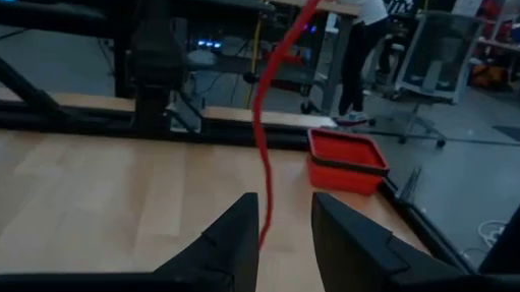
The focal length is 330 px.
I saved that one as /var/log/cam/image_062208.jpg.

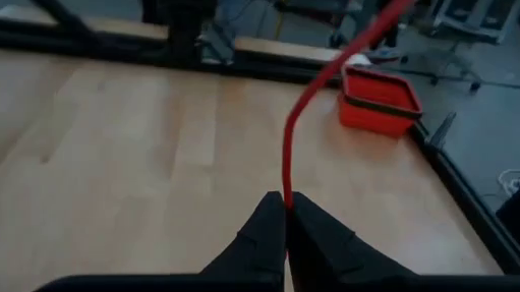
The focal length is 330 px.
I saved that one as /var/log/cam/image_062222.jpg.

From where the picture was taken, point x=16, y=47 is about 50cm away.
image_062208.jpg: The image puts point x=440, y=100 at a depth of 268cm.
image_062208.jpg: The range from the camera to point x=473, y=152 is 282cm.
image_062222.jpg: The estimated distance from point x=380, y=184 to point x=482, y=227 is 11cm.
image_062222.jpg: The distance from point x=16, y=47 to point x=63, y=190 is 32cm.
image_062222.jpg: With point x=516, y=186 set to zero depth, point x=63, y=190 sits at -144cm.
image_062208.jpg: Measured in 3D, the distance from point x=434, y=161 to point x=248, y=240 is 279cm.
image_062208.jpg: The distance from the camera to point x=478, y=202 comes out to 209cm.
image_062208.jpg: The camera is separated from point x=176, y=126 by 55cm.
